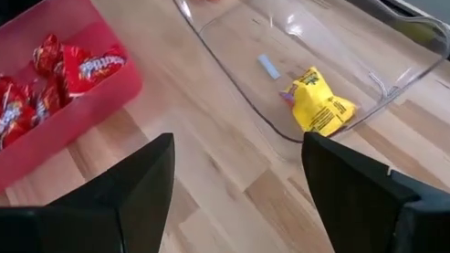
When swapping the shiny red candy packet located at <47, 53> and the yellow candy packet located at <323, 110>, which object travels toward the right of the frame: the yellow candy packet located at <323, 110> or the shiny red candy packet located at <47, 53>?
Answer: the shiny red candy packet
To decrease the gap between the shiny red candy packet located at <47, 53> and the yellow candy packet located at <323, 110> by moving only the shiny red candy packet located at <47, 53>, do I sweep it right or left in the image?
Answer: right
